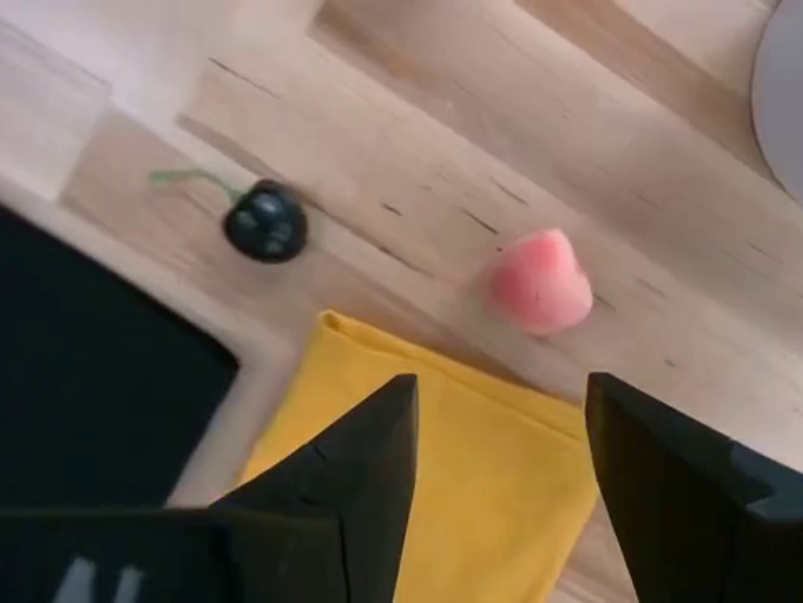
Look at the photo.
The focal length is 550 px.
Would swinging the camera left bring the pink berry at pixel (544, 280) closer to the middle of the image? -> no
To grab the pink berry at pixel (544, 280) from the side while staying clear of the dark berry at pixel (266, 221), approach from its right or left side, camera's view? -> right
